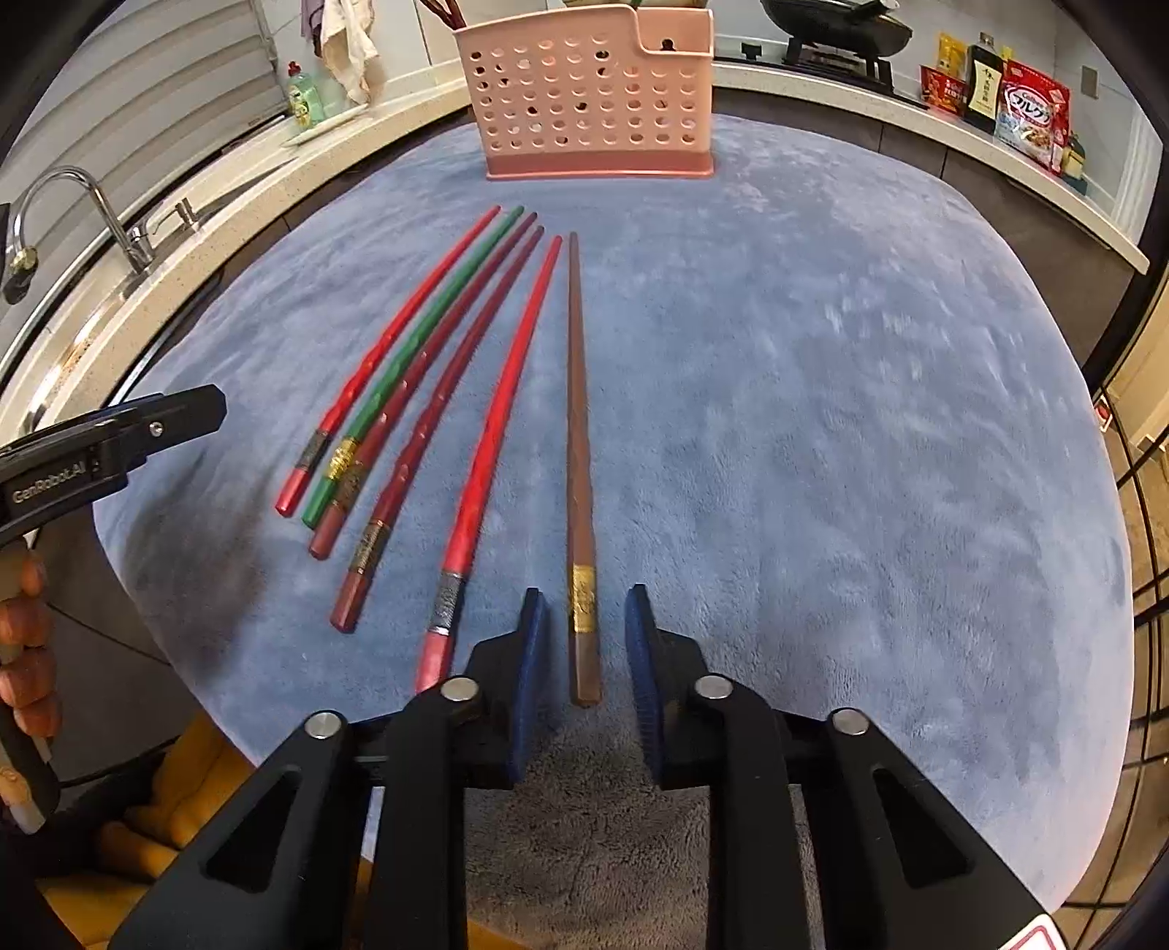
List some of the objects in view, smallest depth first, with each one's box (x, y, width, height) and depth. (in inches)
- brown chopstick: [567, 232, 35, 475]; 4.7 in
- red chopstick: [415, 236, 148, 456]; 4.8 in
- red chopstick: [330, 227, 214, 405]; 5.2 in
- red chopstick: [275, 205, 226, 312]; 6.3 in

